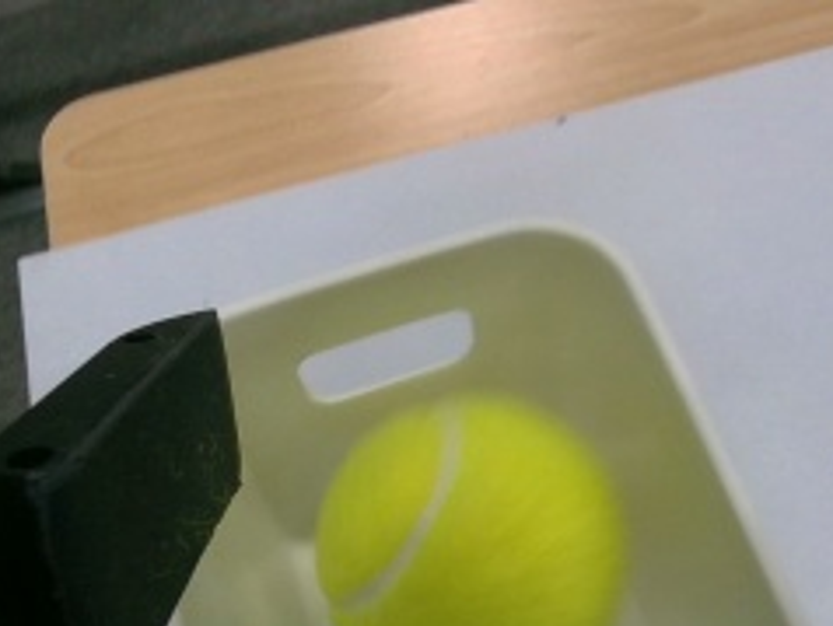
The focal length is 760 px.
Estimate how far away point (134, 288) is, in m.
0.265
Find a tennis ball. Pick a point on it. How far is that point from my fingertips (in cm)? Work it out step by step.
Where the fingertips would meet: pixel (530, 387), depth: about 10.8 cm
Tennis ball: pixel (467, 522), depth: about 15.5 cm
Forward = object depth - fingertip depth = 15.5 - 10.8 = 4.7 cm
Right of the fingertips: about -1.1 cm
Down from the fingertips: about 2.6 cm
Distance = sqrt(forward^2 + right^2 + down^2) = sqrt(4.7^2 + (-1.1)^2 + 2.6^2) = 5.5 cm
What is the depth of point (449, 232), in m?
0.271
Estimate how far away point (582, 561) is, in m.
0.165
